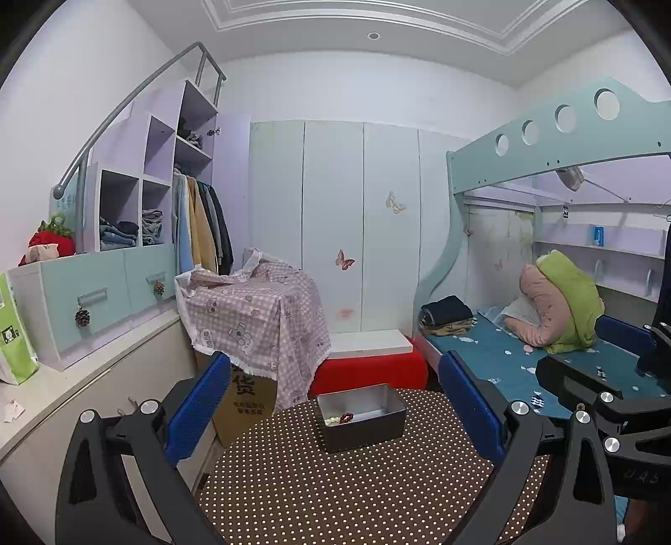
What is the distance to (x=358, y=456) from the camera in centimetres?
36.7

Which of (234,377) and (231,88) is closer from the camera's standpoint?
(234,377)

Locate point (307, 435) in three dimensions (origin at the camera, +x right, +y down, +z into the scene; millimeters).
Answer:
(-55, 287, 421)

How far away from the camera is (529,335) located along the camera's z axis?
124.4cm

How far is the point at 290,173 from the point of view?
1.595m

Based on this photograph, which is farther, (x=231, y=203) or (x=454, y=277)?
(x=454, y=277)

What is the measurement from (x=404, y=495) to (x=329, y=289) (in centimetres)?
150.6

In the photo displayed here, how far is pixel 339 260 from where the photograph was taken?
1719 millimetres

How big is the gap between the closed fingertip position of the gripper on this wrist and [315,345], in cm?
136.9

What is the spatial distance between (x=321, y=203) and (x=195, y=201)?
0.811 m

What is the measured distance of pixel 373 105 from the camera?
5.075 feet

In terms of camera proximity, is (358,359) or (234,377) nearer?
(234,377)

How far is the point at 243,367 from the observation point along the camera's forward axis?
922mm

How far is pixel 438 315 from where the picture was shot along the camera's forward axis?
155.8cm

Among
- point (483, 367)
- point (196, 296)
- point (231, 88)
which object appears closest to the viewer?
point (196, 296)

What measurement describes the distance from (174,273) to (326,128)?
4.346 feet

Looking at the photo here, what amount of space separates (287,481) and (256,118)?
1942 mm

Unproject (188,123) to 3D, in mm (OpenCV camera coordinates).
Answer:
(-1039, -1107, 1344)

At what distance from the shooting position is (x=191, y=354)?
0.980 meters

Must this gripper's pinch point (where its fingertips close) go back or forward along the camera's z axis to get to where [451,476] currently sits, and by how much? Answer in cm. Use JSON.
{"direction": "forward", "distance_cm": 16.1}

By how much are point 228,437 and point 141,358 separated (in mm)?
714

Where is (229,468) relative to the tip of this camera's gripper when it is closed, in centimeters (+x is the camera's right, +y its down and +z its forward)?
(-17.7, 27.3, 18.7)

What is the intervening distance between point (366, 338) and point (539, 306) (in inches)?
45.47

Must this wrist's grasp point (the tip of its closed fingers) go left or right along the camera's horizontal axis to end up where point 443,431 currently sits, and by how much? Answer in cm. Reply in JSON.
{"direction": "right", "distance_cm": 20.1}

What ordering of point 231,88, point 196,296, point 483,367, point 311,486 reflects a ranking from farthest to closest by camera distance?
point 231,88 > point 483,367 > point 196,296 > point 311,486

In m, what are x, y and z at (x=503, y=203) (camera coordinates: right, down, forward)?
(1.330, -0.619, 1.689)

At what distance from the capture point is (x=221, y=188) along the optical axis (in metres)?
1.486
